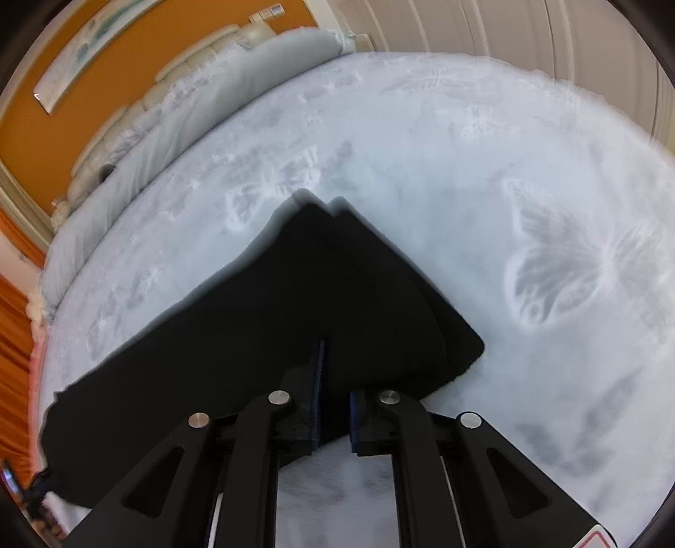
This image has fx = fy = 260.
what depth is the spot at pixel x=239, y=307 at
Give it in meters.
Answer: 0.152 metres
Please tell me the depth of the spot at pixel x=349, y=446 as seen from the camera. Give it in meters.
Answer: 0.093 metres
Estimate the true distance between the spot at pixel x=239, y=307 and the spot at pixel x=515, y=402. Give it in meters.
Answer: 0.152 metres
How far away from the viewer does the spot at pixel x=333, y=396 sit? Give it in meters.
Answer: 0.095 metres
Would you say the spot at pixel x=182, y=291 sits under 0.09 metres away from the camera? (Y/N)
Answer: N
